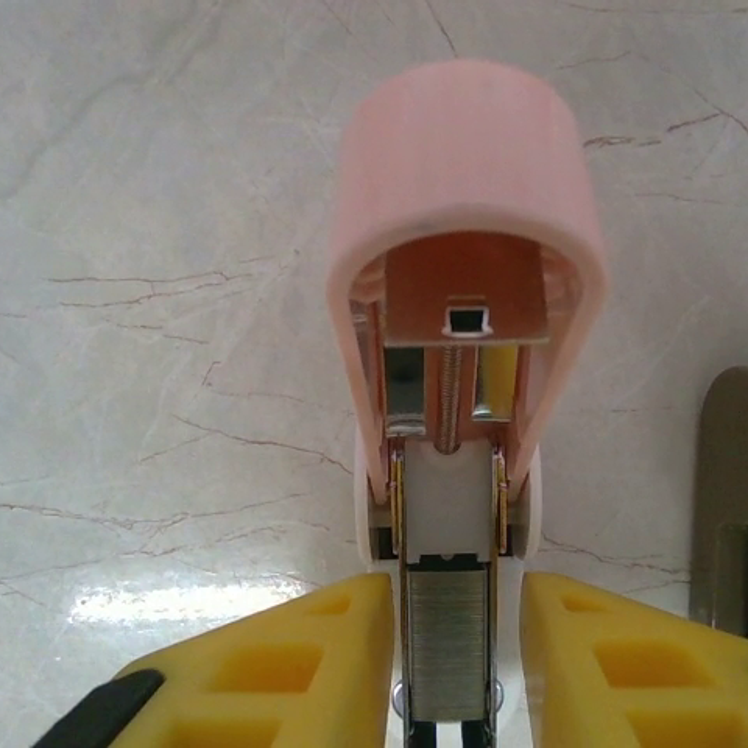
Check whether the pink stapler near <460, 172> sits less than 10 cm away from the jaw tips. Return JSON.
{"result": true}

